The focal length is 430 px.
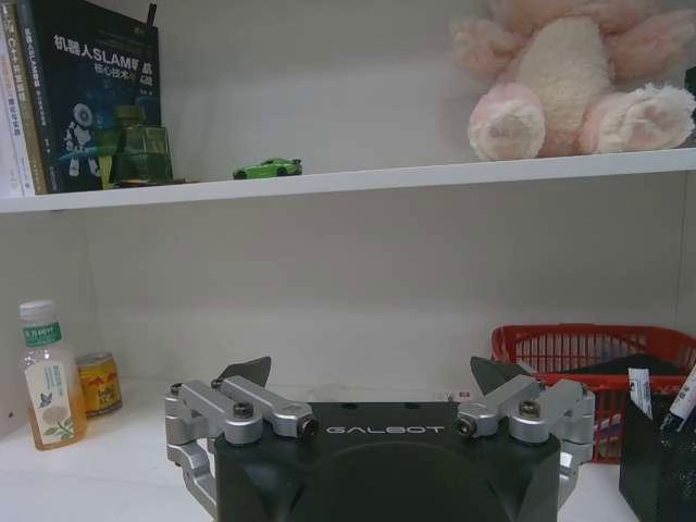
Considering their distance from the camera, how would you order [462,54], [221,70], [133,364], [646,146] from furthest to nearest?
[133,364] > [221,70] > [462,54] > [646,146]

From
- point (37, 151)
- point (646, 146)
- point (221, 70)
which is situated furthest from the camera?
point (221, 70)

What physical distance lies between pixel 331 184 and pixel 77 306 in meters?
0.60

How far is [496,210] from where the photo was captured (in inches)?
24.40

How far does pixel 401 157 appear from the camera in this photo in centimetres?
63.3

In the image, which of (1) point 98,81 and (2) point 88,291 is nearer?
(1) point 98,81

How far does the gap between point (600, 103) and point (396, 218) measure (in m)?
0.30

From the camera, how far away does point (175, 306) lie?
77.0 centimetres

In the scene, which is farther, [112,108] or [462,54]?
[112,108]

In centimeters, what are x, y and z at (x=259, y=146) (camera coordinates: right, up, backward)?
(-14.3, 19.3, -68.0)

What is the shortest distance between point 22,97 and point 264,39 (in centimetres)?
33.4

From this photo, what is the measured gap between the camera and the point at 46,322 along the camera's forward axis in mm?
580

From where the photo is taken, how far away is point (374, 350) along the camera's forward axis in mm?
699

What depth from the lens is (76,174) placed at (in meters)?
0.57

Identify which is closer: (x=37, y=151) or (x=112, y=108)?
(x=37, y=151)

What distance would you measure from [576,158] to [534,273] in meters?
0.28

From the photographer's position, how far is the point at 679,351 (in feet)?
1.84

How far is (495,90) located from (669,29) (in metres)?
0.19

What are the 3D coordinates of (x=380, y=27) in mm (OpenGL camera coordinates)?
(45, 343, -608)

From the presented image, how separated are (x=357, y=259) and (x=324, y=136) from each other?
196 millimetres

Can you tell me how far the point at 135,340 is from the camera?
0.80 m

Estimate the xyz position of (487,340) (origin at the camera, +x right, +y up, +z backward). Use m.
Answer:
(0.213, -0.114, -0.656)

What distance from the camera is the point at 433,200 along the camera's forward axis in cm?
63.6
